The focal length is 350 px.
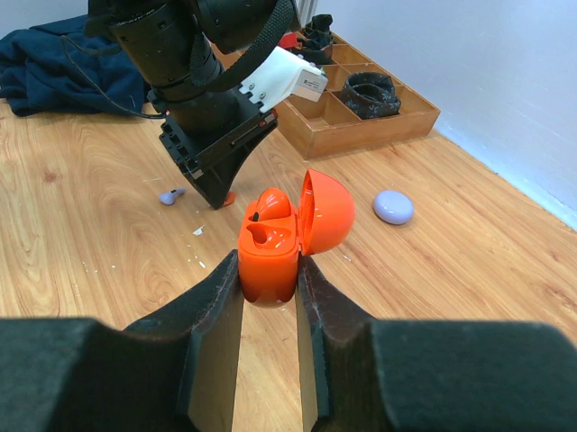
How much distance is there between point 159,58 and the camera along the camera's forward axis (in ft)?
0.777

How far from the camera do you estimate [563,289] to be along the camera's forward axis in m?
0.411

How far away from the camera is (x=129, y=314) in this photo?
0.289 metres

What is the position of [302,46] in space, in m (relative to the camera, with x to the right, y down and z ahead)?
(0.030, -0.297, 0.619)

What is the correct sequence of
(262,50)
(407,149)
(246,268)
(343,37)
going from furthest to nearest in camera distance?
(343,37)
(407,149)
(262,50)
(246,268)

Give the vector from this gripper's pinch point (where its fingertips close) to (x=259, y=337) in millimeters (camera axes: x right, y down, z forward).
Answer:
(-16, 86, 148)

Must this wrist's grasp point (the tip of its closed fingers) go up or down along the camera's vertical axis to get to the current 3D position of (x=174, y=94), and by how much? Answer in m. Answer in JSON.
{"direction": "up", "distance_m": 0.109}

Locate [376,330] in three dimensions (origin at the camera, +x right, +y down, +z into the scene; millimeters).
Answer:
(9, 12, 36)

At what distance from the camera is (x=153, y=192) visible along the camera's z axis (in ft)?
1.280

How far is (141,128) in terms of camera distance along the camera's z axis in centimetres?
46.6

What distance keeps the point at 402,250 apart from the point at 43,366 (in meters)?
0.405

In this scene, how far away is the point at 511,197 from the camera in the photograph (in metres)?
0.527

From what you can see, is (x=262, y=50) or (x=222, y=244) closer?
(x=262, y=50)

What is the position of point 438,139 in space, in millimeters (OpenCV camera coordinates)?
(266, -128, 607)

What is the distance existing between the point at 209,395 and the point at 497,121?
25.45 inches

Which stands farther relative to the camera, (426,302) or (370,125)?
(370,125)

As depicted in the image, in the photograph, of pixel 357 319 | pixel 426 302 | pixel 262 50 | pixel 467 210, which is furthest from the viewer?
pixel 467 210

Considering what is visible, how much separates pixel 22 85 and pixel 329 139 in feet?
1.321

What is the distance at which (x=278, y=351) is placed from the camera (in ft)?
0.959

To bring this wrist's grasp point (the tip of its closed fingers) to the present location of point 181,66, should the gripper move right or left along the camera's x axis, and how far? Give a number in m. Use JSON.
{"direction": "left", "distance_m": 0.067}

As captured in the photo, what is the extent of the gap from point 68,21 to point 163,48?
474 millimetres

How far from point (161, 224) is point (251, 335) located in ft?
0.489

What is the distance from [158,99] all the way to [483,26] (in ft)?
1.764

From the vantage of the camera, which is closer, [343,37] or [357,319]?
[357,319]

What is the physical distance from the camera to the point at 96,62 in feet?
1.464

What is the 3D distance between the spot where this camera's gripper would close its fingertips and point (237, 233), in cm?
22.9

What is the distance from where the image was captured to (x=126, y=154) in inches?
16.70
